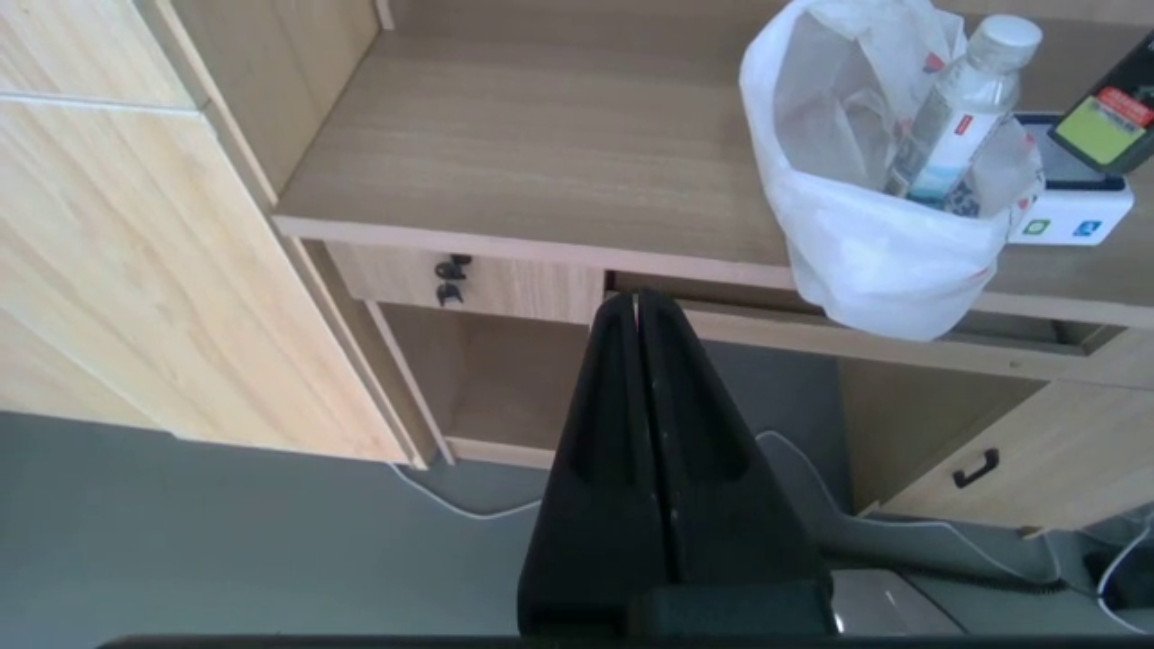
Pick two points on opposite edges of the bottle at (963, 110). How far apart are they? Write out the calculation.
Real span: about 5.2 cm
Endpoints: (931, 92), (995, 128)
Span in pixels = sqrt((995 - 931)^2 + (128 - 92)^2) = 73 px
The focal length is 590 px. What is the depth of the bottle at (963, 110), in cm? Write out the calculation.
Depth = focal length * real span / span in pixels = 590 * 5.2 / 73 = 42.0 cm
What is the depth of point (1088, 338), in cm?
59.1
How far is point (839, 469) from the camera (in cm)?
117.5
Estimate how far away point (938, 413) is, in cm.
85.2
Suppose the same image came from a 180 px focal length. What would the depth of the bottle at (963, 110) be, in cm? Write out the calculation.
Depth = focal length * real span / span in pixels = 180 * 5.2 / 73 = 12.8 cm
